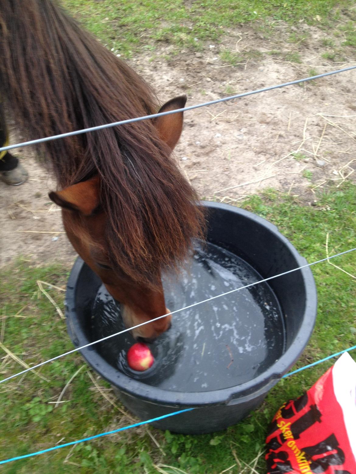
[INFO] the red apple floating in water near (x=139, y=357) z distance from camera (centimeters): 124
[INFO] distance the red apple floating in water near (x=139, y=357) to the spot at (x=50, y=104) (centimeters): 67
[INFO] estimated depth of the spot at (x=120, y=243) (centimeters): 99
[INFO] the spot at (x=50, y=104) distance from viewpoint (centimeters): 106
[INFO] viewer distance to the spot at (x=224, y=229) (centimeters): 150
[INFO] distance from the spot at (x=120, y=243) to the spot at (x=224, y=229) (centimeters): 58
[INFO] range to the spot at (x=179, y=235) (centimeters): 102
